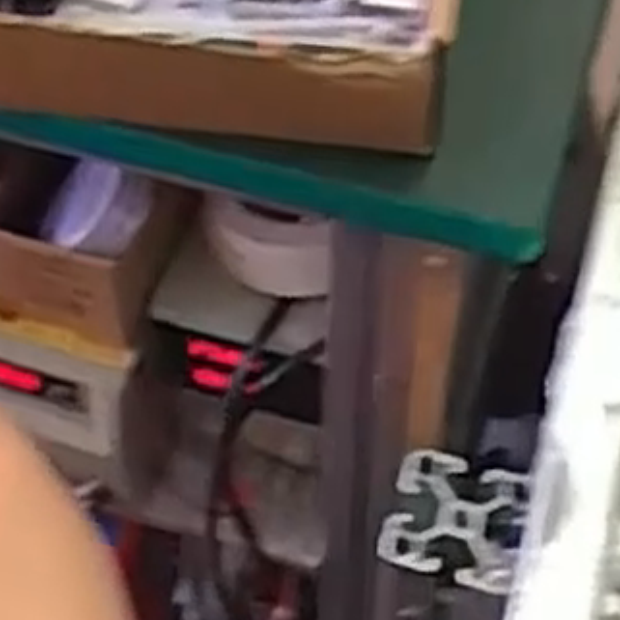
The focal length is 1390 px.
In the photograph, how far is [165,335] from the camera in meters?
0.752

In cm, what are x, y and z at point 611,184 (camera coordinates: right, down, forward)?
(10.7, -4.5, 50.0)

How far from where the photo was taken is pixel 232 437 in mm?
796

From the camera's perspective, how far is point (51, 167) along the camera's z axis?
0.746 m

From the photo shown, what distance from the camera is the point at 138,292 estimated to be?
0.730 meters

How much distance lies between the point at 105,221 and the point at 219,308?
8.2 cm

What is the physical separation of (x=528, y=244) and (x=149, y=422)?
0.339 m

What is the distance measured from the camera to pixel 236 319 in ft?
2.403

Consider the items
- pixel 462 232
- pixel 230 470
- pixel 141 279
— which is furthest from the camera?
pixel 230 470

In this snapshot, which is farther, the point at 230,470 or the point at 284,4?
the point at 230,470

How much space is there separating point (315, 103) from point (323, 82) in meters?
0.012

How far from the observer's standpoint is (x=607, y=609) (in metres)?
0.461

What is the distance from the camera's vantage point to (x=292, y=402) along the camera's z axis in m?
0.768

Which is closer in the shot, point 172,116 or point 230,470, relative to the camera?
point 172,116

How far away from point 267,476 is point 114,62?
0.372 m

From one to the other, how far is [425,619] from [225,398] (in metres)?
0.336

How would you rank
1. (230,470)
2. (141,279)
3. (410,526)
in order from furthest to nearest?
(230,470), (141,279), (410,526)

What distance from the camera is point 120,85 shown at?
1.621 ft

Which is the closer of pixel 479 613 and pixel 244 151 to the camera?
pixel 479 613

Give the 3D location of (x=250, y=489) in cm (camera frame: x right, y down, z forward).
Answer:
(-3.5, 10.2, 81.7)

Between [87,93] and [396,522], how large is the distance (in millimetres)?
190

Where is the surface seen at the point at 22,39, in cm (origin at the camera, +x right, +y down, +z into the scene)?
(-10.3, -9.6, 48.5)

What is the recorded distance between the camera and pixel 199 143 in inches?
20.16
